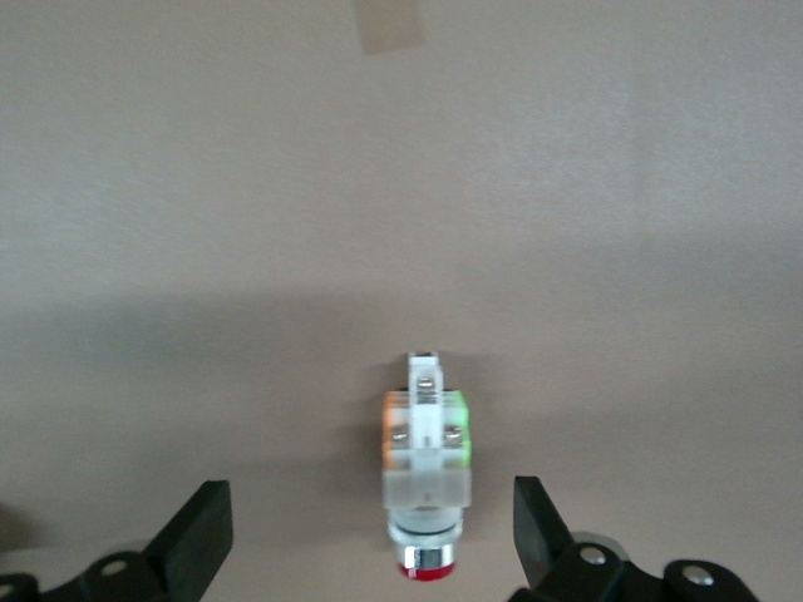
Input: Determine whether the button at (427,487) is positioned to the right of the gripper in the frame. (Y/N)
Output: Y
